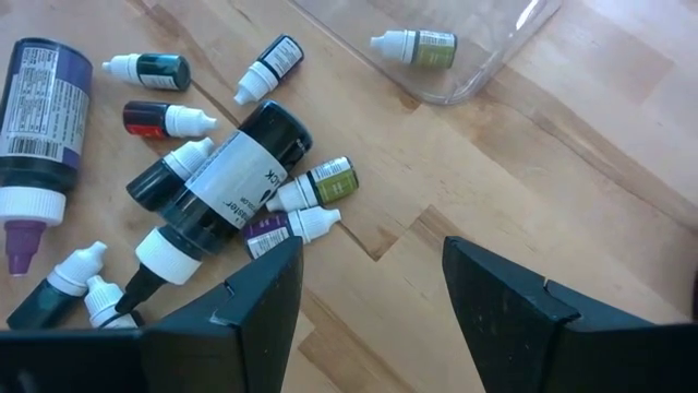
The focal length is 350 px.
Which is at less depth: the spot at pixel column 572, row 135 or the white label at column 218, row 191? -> the white label at column 218, row 191
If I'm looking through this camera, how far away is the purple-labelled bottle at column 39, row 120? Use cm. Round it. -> ~17 cm
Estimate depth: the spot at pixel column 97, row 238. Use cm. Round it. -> ~19 cm
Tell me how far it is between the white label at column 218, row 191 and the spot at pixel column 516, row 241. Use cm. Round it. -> ~15 cm
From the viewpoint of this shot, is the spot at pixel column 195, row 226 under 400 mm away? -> yep
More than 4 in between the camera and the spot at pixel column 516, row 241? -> yep
